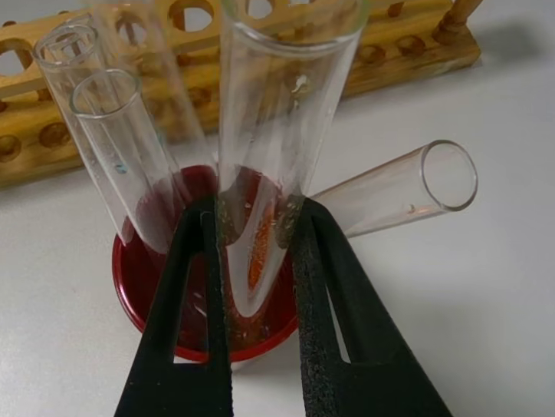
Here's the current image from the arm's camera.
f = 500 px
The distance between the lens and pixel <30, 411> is 23.9cm.
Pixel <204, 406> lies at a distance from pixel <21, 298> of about 23.1cm.
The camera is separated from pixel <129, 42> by 24.1cm.
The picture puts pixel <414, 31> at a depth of 34.7cm.
